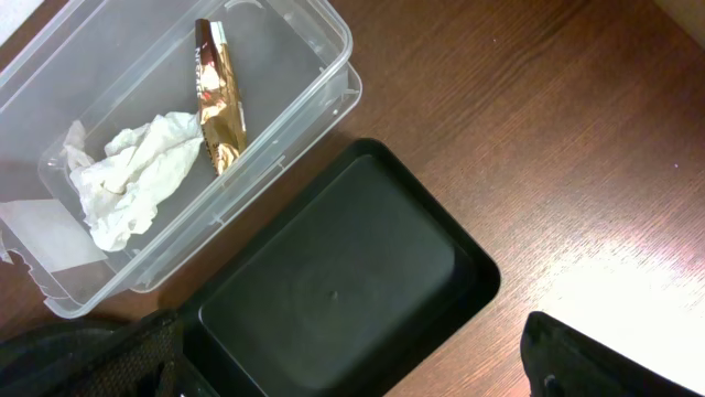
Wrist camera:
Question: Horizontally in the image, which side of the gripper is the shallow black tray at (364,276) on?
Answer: right

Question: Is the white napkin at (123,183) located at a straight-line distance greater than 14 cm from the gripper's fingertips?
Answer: yes

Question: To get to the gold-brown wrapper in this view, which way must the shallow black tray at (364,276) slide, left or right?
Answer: left

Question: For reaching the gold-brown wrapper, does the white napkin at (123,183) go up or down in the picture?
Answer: up

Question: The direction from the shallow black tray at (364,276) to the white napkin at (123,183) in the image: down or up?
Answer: up

